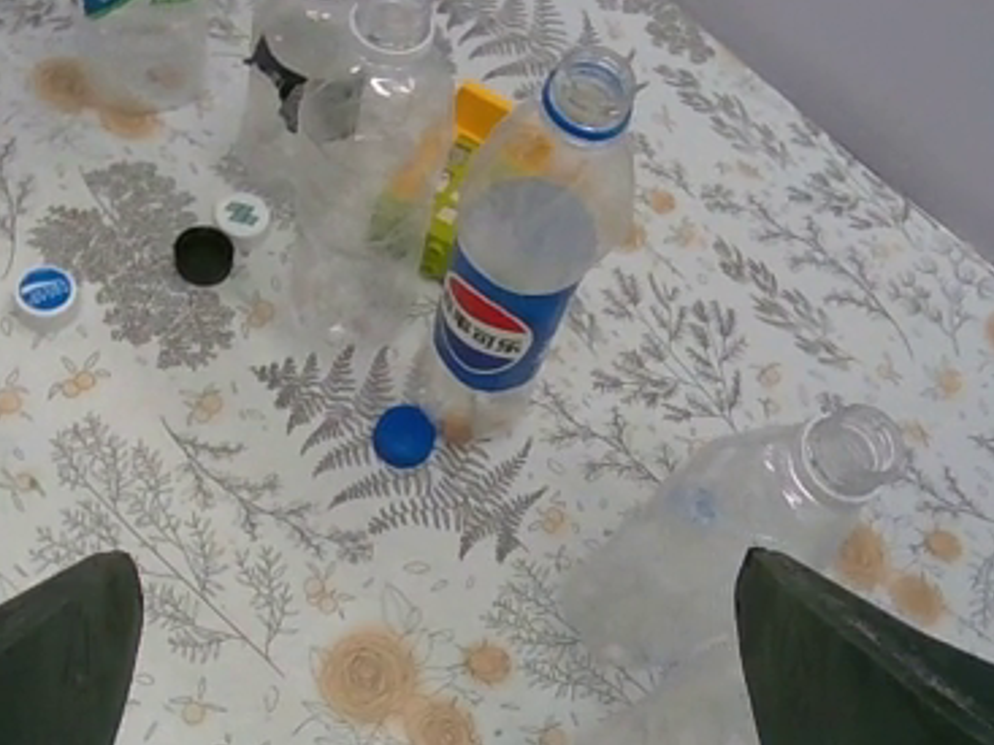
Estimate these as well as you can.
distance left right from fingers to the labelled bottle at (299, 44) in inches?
2.6 left
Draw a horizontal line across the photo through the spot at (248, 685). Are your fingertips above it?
yes
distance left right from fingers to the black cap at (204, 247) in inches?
5.0 left
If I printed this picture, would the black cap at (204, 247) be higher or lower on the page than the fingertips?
higher
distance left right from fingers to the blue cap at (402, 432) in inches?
0.9 left
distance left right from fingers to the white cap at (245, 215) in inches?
4.2 left
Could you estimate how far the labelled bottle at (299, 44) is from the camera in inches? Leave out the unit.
18.7
